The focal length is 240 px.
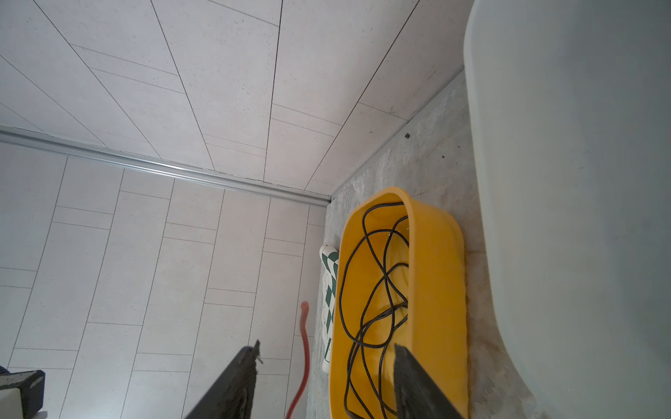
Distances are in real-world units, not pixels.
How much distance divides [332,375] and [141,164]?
0.67 meters

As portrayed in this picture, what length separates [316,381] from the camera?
1.795ft

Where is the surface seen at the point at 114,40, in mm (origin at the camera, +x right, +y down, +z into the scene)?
(-261, -219, 296)

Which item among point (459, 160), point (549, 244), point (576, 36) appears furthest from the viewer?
point (459, 160)

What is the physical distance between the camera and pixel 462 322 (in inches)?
7.41

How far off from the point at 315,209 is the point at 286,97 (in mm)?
409

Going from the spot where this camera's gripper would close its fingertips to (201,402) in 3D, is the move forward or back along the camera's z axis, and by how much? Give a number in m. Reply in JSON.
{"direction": "back", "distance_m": 0.026}

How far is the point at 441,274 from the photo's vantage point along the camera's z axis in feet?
0.60

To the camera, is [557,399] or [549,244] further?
[549,244]

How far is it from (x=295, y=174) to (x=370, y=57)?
0.37 m

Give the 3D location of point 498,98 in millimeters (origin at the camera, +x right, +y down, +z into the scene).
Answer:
(106, -72, 142)

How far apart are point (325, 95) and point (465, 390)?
0.36 metres

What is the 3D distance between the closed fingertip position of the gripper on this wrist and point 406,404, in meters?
0.03

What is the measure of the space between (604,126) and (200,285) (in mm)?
729

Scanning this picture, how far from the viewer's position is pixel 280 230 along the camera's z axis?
709mm

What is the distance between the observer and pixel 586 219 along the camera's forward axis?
0.13 metres

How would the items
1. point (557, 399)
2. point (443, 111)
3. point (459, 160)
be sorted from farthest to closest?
1. point (443, 111)
2. point (459, 160)
3. point (557, 399)

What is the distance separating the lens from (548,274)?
114mm

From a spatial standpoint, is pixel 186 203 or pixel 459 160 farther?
pixel 186 203

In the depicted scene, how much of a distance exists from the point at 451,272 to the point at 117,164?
78.4cm

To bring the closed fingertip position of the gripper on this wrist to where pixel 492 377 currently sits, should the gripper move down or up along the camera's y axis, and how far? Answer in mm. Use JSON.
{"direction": "down", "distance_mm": 52}

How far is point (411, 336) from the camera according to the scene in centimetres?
16.2

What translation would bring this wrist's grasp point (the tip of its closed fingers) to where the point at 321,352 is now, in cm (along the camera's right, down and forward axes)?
(-0.3, 22.2, 45.0)

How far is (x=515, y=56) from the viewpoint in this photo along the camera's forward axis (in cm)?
15.2

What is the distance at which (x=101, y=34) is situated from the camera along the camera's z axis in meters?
0.29

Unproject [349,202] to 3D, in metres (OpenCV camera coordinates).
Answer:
(0.057, -0.047, 0.518)

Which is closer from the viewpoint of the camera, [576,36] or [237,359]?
[237,359]
